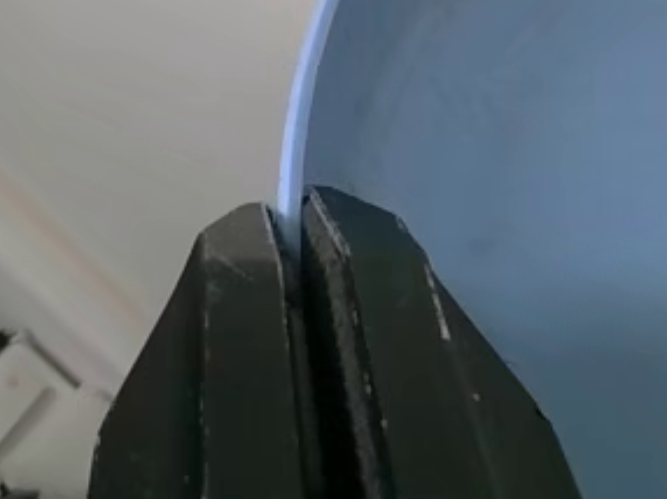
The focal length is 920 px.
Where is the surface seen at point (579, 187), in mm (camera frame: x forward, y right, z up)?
(146, 37, 10)

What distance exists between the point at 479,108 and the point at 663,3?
41 millimetres

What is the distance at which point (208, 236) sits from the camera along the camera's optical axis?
81mm

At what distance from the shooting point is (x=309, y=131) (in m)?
0.103

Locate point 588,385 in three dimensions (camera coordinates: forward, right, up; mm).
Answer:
(134, 34, -18)

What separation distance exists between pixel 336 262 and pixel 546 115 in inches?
2.99

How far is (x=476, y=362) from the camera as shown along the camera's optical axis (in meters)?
0.072

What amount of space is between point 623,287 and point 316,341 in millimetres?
78

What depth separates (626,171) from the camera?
0.149 m

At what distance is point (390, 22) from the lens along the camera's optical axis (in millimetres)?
125

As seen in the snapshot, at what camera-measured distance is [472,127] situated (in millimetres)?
139

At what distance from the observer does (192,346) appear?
7.0 cm

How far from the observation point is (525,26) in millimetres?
143

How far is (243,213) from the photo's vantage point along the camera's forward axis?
8.7cm

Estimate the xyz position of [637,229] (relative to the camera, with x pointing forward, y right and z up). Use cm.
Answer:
(14.7, 4.5, 0.3)
